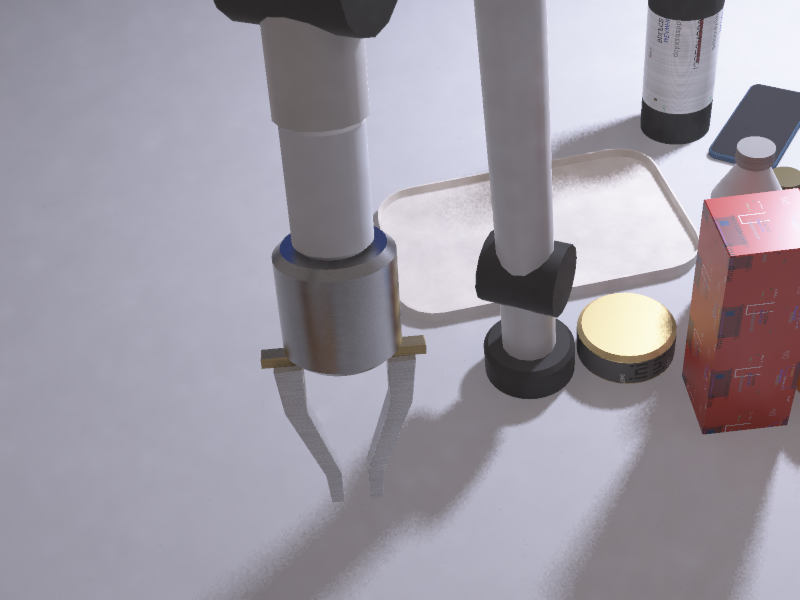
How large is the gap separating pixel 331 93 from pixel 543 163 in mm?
297

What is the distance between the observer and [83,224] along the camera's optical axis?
110.9 centimetres

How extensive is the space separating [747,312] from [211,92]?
2.656ft

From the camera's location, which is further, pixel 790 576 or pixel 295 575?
pixel 295 575

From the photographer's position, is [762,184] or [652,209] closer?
[762,184]

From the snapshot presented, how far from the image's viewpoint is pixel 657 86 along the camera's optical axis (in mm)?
1053

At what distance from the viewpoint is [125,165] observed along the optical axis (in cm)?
118.5

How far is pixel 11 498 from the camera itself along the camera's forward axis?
839 mm

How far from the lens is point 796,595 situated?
697 mm

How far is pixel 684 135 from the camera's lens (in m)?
1.082

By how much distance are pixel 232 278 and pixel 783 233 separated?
549 millimetres

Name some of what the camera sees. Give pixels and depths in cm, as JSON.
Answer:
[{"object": "phone", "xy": [761, 120], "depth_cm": 109.1}, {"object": "box", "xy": [745, 312], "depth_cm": 70.9}]

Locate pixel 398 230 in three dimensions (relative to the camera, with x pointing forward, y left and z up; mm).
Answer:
(1033, 2, 73)

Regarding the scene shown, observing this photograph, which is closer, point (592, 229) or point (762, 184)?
point (762, 184)

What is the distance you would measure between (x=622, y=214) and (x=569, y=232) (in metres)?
0.060

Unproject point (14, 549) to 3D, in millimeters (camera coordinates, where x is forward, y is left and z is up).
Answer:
(801, 313, -203)

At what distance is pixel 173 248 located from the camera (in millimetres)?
1060

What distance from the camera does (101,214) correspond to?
111.9 centimetres
